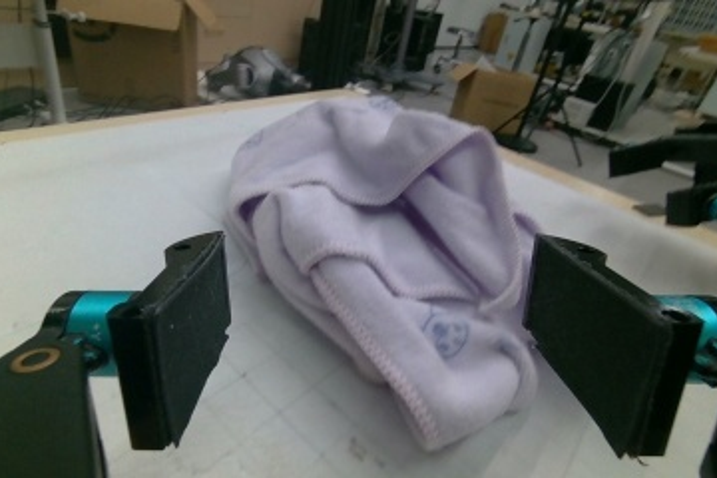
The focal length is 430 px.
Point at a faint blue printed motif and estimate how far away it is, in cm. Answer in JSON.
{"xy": [445, 329], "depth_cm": 18.1}
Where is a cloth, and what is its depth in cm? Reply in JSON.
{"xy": [377, 224], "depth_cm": 22.1}
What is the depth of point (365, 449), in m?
0.167
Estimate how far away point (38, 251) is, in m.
0.230
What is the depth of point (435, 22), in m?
3.732
